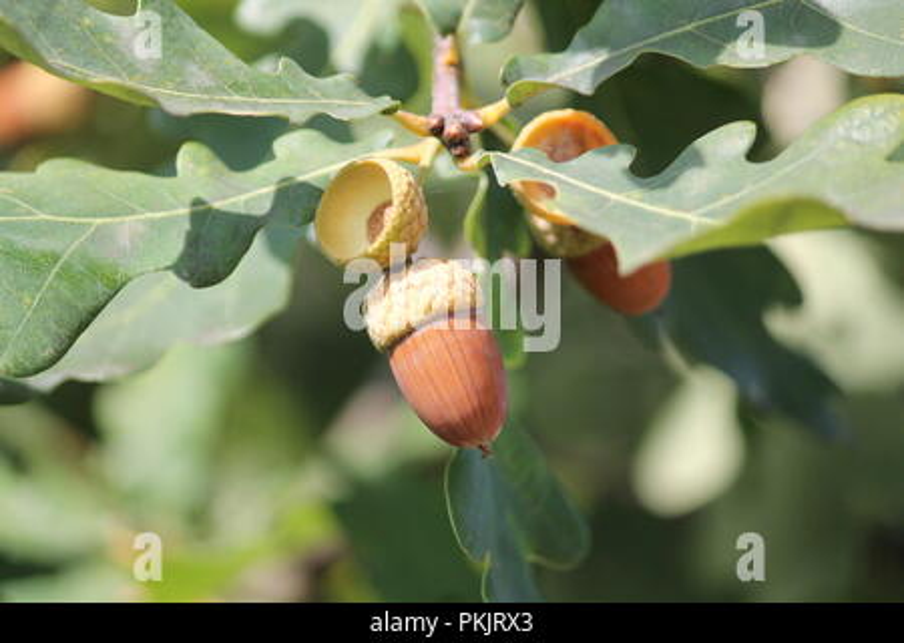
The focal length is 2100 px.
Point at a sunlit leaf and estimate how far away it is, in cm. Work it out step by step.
Position in the image: (513, 515)
Edge pixels: (493, 447), (539, 597)
Apparent span = sqrt((539 - 493)^2 + (597 - 447)^2) = 157 px
Actual span: about 2.5 cm
Distance from the camera = focal length * actual span / apparent span = 2100 * 2.5 / 157 = 33.4 cm
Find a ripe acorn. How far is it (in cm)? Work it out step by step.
Position in the image: (440, 350)
Edge pixels: (402, 268), (487, 453)
Apparent span = sqrt((487 - 402)^2 + (453 - 268)^2) = 204 px
Actual span: about 2.7 cm
Distance from the camera = focal length * actual span / apparent span = 2100 * 2.7 / 204 = 27.8 cm
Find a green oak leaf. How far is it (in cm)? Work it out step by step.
Position in the image: (179, 314)
Edge pixels: (23, 382), (294, 254)
Apparent span = sqrt((294 - 23)^2 + (382 - 254)^2) = 300 px
Actual span: about 5.0 cm
Distance from the camera = focal length * actual span / apparent span = 2100 * 5.0 / 300 = 35.0 cm
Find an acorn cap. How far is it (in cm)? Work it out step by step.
Position in the image: (557, 149)
Edge pixels: (527, 209), (579, 111)
Apparent span = sqrt((579 - 527)^2 + (209 - 111)^2) = 111 px
Actual span: about 1.6 cm
Distance from the camera = focal length * actual span / apparent span = 2100 * 1.6 / 111 = 30.3 cm
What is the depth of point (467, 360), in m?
0.279
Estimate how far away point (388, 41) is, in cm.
37.5
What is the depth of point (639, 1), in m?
0.297
